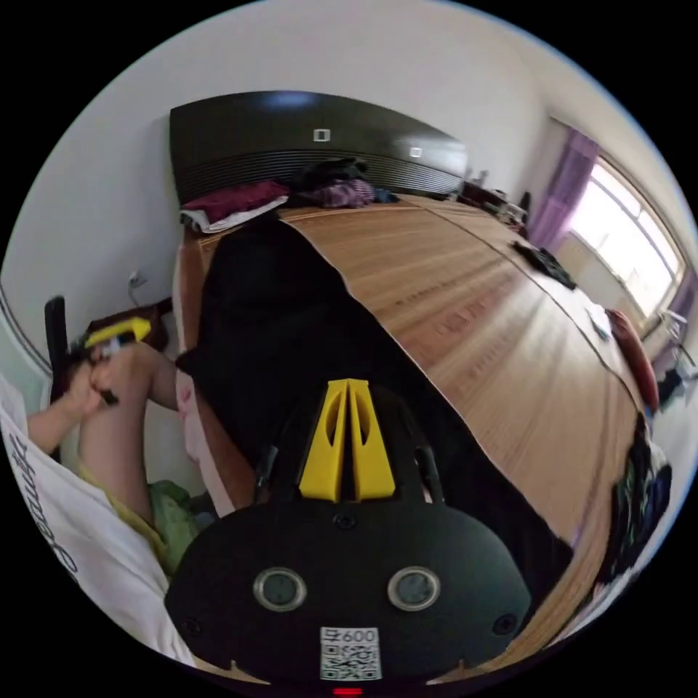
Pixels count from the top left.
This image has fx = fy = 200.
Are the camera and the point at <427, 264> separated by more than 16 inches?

yes

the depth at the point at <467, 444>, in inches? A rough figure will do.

about 11 inches

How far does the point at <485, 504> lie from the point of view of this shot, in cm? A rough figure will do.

about 23 centimetres

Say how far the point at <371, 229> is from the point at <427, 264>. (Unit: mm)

about 274 millimetres

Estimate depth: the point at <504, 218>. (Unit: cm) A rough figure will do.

about 159 centimetres

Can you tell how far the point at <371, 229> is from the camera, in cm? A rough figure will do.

about 70 centimetres

